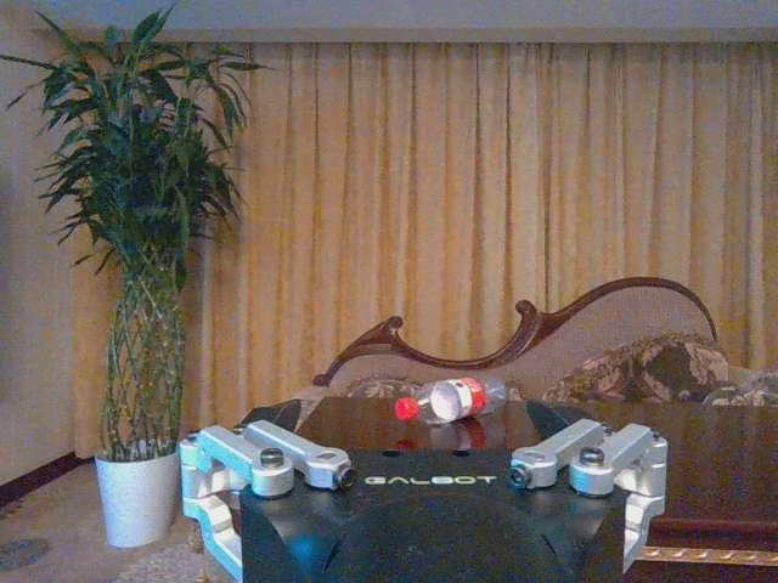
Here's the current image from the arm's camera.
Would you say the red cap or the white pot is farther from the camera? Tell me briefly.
Probably the white pot.
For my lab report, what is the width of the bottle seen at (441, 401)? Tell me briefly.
Approximately 5.8 cm.
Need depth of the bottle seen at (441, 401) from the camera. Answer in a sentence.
Its depth is about 73.0 cm.
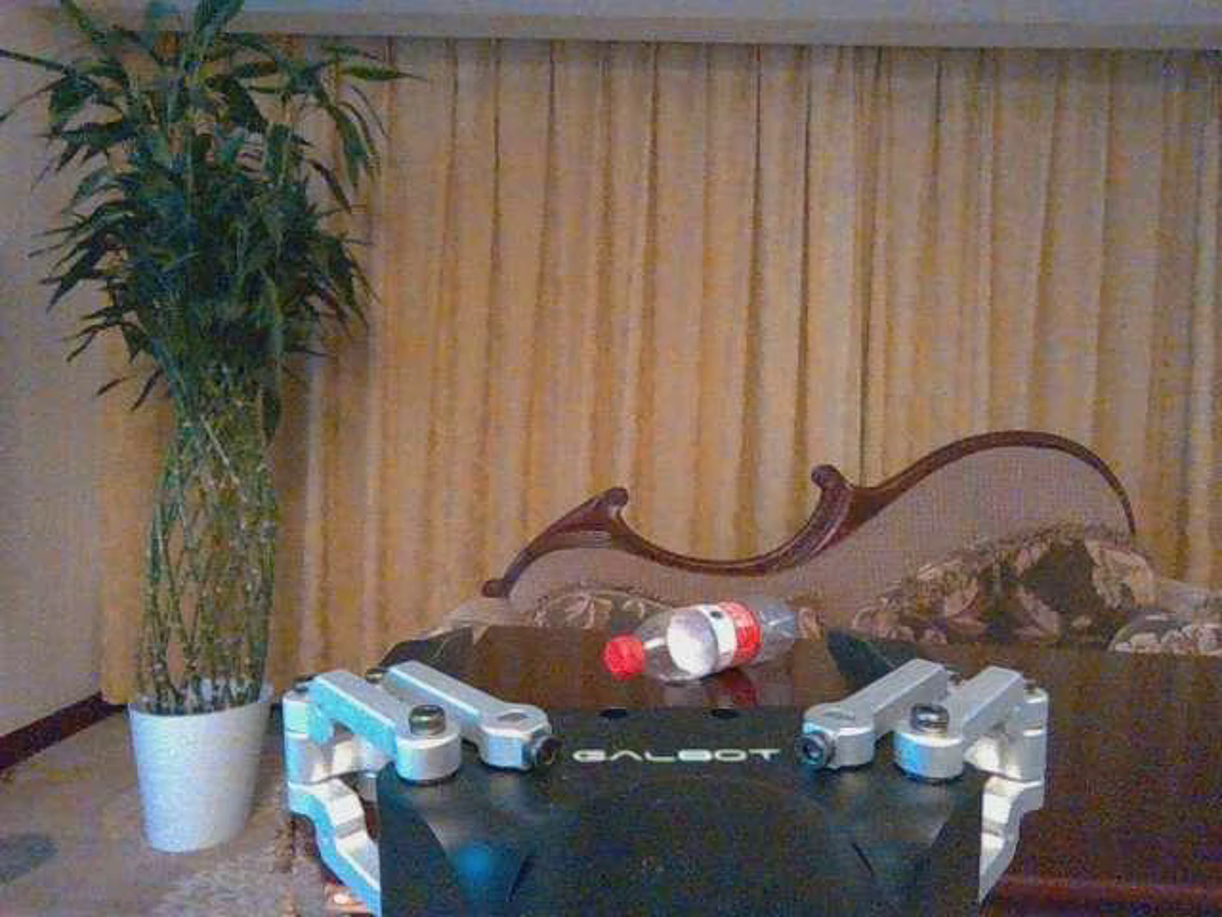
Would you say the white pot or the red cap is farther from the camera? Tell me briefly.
Probably the white pot.
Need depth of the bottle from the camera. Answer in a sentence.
Its depth is about 67.0 cm.
